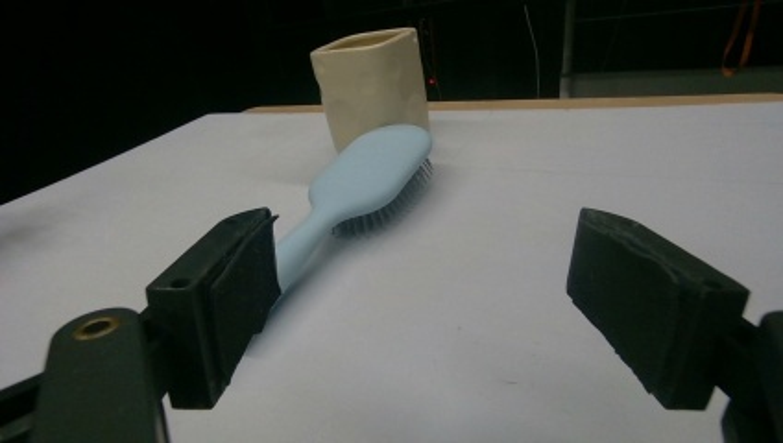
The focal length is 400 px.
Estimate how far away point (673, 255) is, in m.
0.075
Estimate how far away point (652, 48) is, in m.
1.363
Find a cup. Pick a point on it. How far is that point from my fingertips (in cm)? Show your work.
Where the fingertips would meet: at (422, 244), depth ≈ 11.2 cm
Cup: at (368, 71), depth ≈ 32.8 cm
Ahead = object depth - fingertip depth = 32.8 - 11.2 = 21.6 cm
Right of the fingertips ≈ -2.7 cm
Down from the fingertips ≈ -12.9 cm
Distance = √(ahead² + right² + down²) = √(21.6² + (-2.7)² + (-12.9)²) = 25.3 cm
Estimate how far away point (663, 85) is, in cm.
141.3
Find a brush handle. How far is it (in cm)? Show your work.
Location: (298, 244)
Edges: (284, 237), (308, 254)
Span in the image = √((308 - 284)² + (254 - 237)²) = 29 px
True span ≈ 1.8 cm
Depth = focal length · true span / span in the image = 400 · 1.8 / 29 = 24.8 cm
